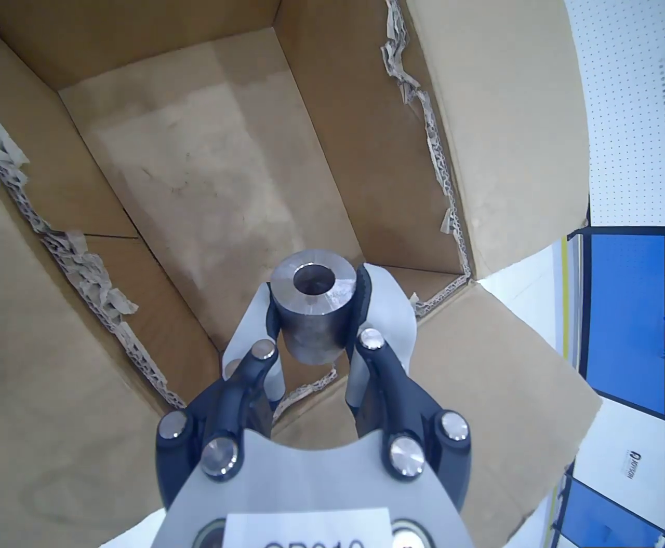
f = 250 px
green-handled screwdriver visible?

Nope.

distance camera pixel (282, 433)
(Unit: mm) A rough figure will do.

155

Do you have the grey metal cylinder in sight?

Yep.

